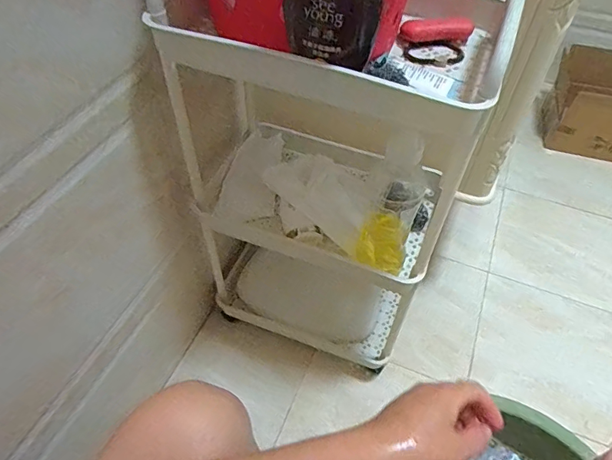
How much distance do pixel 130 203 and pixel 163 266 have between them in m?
0.145

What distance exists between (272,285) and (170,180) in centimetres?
33.2

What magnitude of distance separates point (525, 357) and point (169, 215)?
0.735m

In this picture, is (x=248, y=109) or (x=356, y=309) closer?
(x=248, y=109)

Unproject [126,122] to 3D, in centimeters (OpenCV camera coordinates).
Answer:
(-21.0, -12.6, 52.8)

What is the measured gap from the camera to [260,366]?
2.792 feet

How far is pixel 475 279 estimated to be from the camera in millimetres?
970

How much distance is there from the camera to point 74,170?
478mm

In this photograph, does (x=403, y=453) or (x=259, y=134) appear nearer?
(x=403, y=453)

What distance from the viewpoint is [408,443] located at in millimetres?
335

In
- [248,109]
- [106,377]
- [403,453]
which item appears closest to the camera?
[403,453]

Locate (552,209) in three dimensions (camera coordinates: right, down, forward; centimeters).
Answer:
(63.0, -5.2, 111.3)

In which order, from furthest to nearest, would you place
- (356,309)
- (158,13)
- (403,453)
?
(356,309), (158,13), (403,453)

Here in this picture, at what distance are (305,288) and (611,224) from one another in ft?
2.629

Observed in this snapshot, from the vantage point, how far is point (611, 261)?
1.019 metres

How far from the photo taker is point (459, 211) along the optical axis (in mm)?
1075

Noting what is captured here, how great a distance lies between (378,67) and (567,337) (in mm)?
795

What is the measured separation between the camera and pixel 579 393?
819 millimetres

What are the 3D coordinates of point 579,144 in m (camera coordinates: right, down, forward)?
(0.769, -0.239, 1.222)

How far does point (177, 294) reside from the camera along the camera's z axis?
753 mm

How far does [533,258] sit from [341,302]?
1.648 feet

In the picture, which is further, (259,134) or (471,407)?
(259,134)

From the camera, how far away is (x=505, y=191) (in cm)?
113.1
